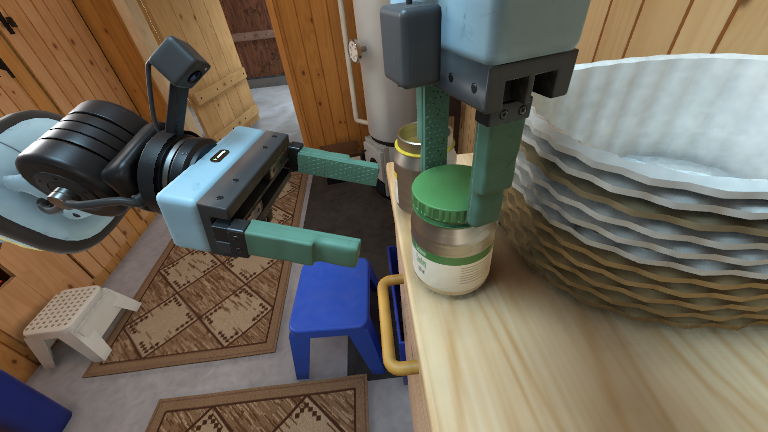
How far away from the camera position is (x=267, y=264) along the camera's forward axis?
1.559 m

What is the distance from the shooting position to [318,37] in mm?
1757

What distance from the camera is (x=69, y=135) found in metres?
0.218

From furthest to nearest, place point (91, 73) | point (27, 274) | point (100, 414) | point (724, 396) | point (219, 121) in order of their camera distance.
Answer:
point (219, 121) → point (91, 73) → point (27, 274) → point (100, 414) → point (724, 396)

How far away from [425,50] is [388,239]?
1.492 m

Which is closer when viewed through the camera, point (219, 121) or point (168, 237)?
point (168, 237)

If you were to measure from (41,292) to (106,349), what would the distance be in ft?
1.211

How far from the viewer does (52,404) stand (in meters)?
1.022

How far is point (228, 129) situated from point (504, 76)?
2635 millimetres

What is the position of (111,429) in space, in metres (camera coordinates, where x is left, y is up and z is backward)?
(0.911, -0.714, -1.036)

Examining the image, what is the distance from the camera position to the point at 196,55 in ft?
0.694

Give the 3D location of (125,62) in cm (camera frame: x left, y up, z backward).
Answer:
(146.8, 87.2, -176.0)

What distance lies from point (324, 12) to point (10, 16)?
1308mm

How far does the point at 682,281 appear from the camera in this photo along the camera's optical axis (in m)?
0.202

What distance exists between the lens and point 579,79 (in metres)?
0.336

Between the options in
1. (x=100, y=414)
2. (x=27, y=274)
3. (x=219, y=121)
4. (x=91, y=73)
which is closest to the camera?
(x=100, y=414)

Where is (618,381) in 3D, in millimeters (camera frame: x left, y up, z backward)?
(-155, -110, -205)

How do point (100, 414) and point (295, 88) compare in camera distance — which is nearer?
point (100, 414)

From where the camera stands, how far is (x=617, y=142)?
1.287 ft

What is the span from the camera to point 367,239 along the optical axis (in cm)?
164.4

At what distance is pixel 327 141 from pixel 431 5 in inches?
82.44

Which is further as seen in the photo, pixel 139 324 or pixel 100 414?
pixel 139 324

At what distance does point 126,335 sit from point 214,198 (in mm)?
1562
